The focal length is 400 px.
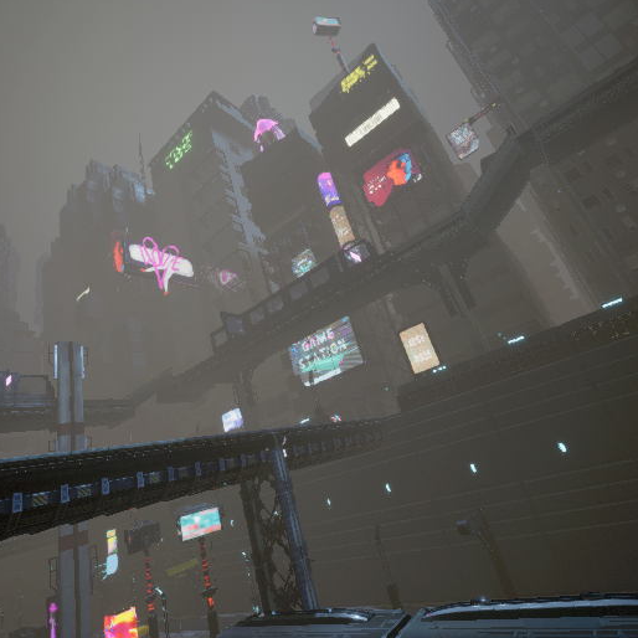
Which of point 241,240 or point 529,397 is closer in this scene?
point 529,397

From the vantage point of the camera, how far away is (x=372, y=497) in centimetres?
3168

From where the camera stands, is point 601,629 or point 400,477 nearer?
point 601,629

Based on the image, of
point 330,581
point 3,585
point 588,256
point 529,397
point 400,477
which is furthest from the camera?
point 3,585

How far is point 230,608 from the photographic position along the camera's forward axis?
38.4m

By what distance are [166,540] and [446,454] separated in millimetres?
34537

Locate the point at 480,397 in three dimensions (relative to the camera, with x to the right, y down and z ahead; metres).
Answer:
(10.81, 5.26, 27.96)

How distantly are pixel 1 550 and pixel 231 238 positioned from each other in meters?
53.6

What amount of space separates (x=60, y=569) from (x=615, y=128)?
2100 inches

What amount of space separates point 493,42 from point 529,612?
159 feet

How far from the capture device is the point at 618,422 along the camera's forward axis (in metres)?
23.9

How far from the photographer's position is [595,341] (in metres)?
25.3

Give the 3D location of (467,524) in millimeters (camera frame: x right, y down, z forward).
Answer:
(8505, 11891, 24347)

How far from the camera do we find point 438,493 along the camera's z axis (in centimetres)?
2895

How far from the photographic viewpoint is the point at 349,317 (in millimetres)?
46995

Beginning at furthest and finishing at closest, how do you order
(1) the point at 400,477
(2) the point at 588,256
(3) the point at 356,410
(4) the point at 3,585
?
(4) the point at 3,585
(3) the point at 356,410
(2) the point at 588,256
(1) the point at 400,477

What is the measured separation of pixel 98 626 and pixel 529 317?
59.3 m

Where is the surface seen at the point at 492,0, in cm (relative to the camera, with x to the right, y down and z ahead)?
(1867, -3465, 4310)

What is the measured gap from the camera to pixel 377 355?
4801cm

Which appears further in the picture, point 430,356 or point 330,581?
point 430,356

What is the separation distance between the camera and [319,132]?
54053mm

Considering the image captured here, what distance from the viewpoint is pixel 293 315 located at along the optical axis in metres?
39.2

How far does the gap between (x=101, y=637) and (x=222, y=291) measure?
46.9m
